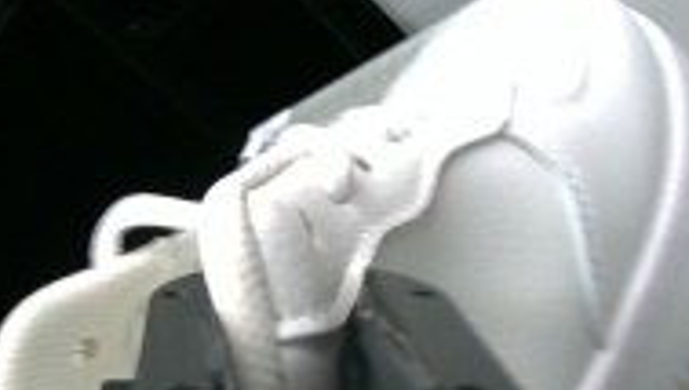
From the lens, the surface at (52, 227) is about 1.20m away.
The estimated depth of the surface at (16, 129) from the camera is 1.20m.
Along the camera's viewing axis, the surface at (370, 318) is 0.10m out.
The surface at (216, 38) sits 1.44m from the camera.
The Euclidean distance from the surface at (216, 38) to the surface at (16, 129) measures 0.41m.
